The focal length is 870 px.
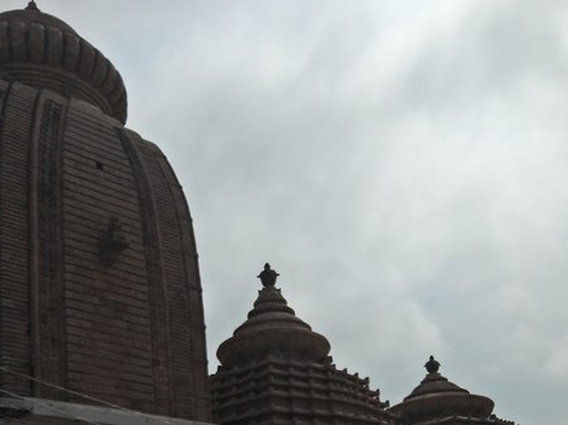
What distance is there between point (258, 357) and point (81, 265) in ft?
22.3

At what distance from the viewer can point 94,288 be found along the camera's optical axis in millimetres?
19930

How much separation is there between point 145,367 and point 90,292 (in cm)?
212

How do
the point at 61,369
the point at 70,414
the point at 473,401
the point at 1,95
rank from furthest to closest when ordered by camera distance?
the point at 473,401
the point at 1,95
the point at 61,369
the point at 70,414

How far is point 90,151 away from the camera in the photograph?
2255cm

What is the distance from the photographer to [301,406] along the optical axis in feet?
74.7

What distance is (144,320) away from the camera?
20.5 m

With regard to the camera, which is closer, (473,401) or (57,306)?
(57,306)

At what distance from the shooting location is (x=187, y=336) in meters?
21.4

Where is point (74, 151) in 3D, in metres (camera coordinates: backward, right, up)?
(-22.14, -5.36, 1.56)

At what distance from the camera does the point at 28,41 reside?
80.3 ft

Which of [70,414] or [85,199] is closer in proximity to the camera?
[70,414]

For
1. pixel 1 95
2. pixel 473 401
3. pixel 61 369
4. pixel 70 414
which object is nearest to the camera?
pixel 70 414

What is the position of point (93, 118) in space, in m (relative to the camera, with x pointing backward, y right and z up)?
(-23.63, -5.20, 2.56)

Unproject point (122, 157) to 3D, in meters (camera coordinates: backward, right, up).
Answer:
(-23.32, -4.34, 1.47)

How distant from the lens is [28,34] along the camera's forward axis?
24503 mm

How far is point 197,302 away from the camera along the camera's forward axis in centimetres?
2228

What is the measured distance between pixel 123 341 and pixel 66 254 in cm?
243

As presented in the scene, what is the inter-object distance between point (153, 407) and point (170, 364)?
1427 mm

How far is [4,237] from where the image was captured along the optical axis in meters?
19.4

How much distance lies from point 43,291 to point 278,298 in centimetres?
952

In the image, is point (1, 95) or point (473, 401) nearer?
point (1, 95)

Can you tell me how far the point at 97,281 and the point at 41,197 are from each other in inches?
98.2
